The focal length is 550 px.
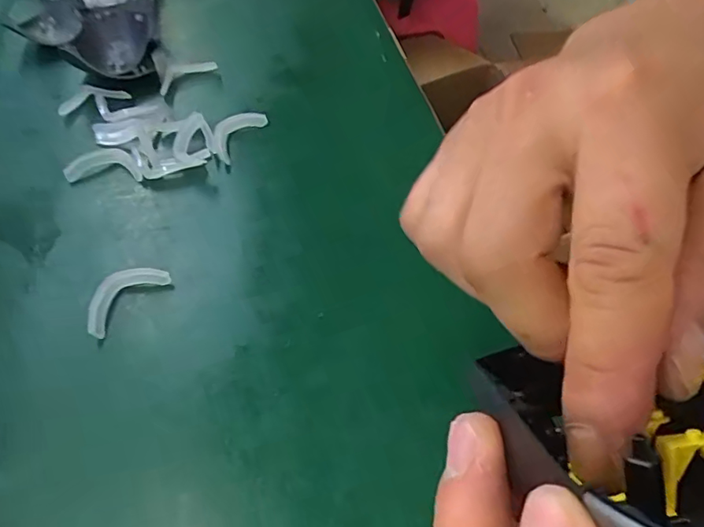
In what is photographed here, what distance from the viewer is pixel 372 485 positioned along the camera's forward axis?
229mm

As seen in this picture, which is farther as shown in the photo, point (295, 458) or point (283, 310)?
point (283, 310)

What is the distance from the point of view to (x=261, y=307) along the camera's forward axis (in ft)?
0.925

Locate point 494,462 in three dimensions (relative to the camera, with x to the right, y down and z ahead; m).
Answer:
(0.032, 0.044, 0.121)

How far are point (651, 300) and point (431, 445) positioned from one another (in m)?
0.135

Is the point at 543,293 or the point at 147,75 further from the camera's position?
the point at 147,75

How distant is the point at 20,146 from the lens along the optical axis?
0.359 m

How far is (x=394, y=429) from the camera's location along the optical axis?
0.243 m

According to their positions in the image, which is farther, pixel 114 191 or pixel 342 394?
pixel 114 191

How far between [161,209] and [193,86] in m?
0.123

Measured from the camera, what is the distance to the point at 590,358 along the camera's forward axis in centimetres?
12.8

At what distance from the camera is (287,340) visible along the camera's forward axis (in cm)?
27.2

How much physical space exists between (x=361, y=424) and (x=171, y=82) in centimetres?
28.5

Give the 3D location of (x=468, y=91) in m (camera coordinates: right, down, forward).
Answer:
(0.191, -0.281, 0.893)

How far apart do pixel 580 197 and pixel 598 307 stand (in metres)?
0.028

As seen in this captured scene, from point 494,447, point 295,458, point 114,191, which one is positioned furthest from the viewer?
point 114,191

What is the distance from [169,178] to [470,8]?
0.896 metres

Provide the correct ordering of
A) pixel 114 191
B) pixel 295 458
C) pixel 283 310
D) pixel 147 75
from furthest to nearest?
pixel 147 75, pixel 114 191, pixel 283 310, pixel 295 458

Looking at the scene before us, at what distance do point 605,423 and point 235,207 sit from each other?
9.60 inches

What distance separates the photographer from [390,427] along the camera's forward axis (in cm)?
24.4

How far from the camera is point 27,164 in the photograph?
348mm

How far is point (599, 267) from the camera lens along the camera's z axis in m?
0.128

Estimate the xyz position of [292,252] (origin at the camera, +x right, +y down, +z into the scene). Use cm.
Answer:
(-3.3, -0.6, 30.6)
